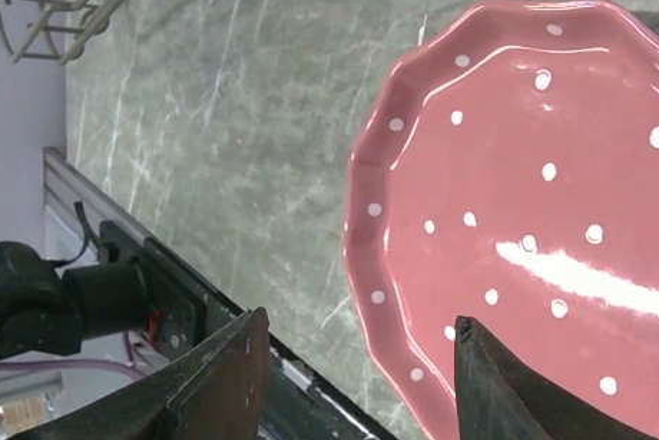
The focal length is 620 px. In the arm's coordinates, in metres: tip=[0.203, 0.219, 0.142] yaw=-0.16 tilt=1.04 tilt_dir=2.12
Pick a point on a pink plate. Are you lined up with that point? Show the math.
Pink plate: at (562, 212)
Going straight down, the gripper lands at: (609, 262)
Gap right in the image ≈ -0.021 m
Gap up in the image ≈ 0.016 m
Image right, in the arm's axes = (cos(yaw), sin(yaw)) = (cos(-0.16), sin(-0.16)) = (0.987, -0.159)
Image up, in the arm's axes = (-sin(yaw), cos(yaw)) = (0.159, 0.987)
Move = gap right × image right + gap up × image up = -0.021 × (0.987, -0.159) + 0.016 × (0.159, 0.987) = (-0.018, 0.019) m
Target = tip + move = (0.203, 0.219) + (-0.018, 0.019) = (0.185, 0.238) m
Distance to move = √((-0.018)² + 0.019²) = 0.026 m
Lined up (within 0.02 m)? 0.026 ≥ 0.02, so no
